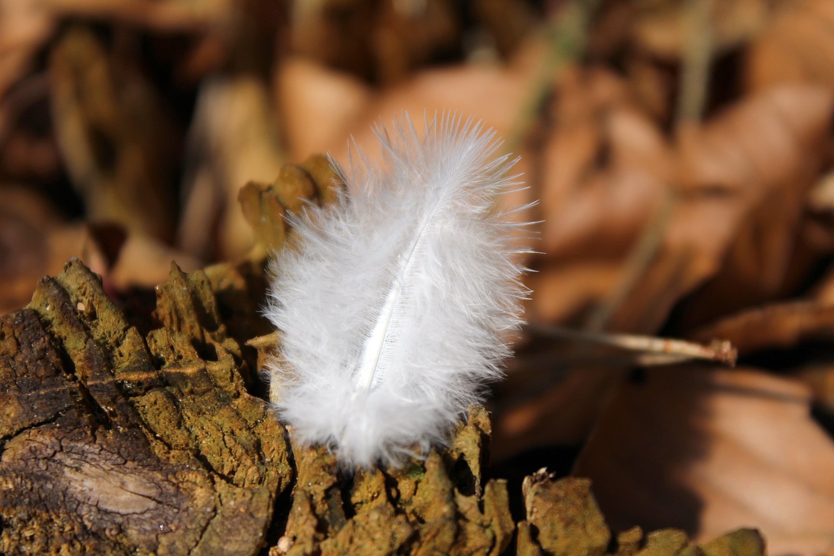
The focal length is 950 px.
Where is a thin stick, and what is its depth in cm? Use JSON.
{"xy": [651, 345], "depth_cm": 13.4}
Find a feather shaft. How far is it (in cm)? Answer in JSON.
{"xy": [399, 294], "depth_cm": 11.4}
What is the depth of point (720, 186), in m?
0.185
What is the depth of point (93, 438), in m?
0.105
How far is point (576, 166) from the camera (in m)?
0.197
